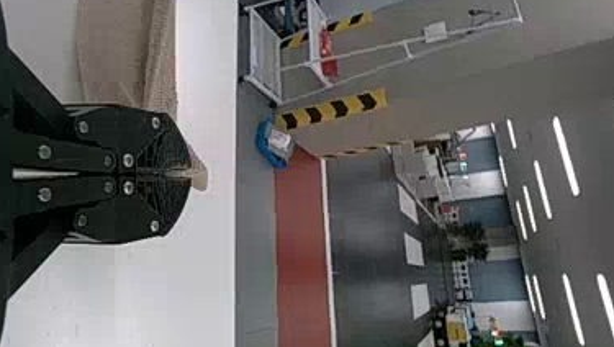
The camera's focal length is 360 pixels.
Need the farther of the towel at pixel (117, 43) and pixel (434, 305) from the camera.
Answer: Pixel (434, 305)
